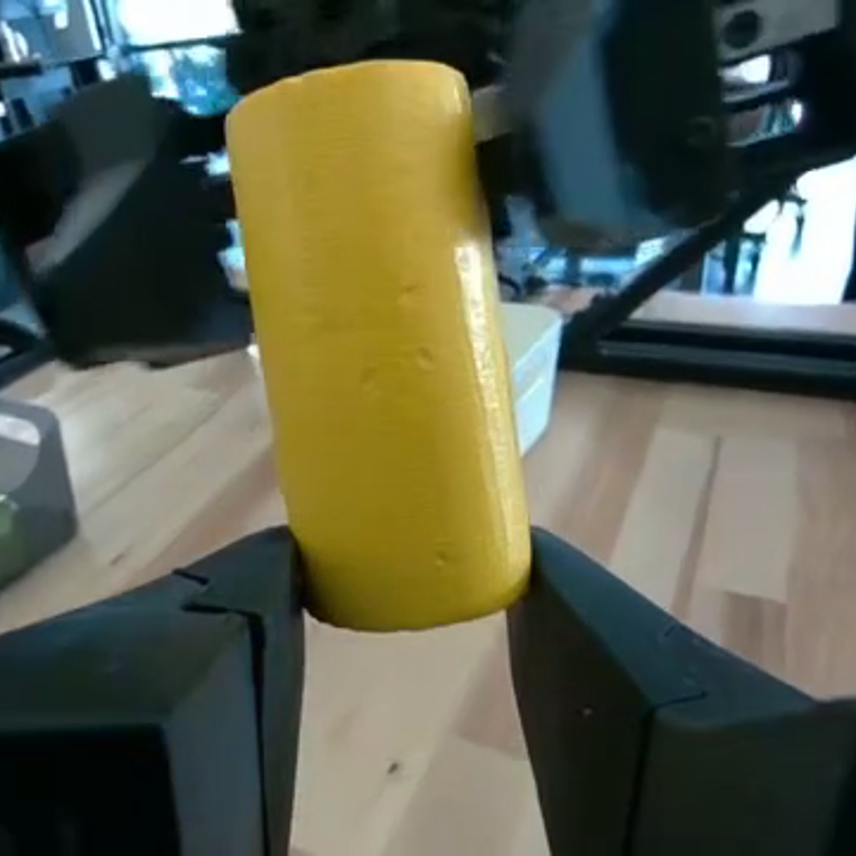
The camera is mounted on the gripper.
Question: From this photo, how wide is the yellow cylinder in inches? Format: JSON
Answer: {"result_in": 1.2}

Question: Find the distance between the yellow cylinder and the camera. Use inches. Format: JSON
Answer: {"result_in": 3.6}

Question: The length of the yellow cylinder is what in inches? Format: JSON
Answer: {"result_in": 2.7}

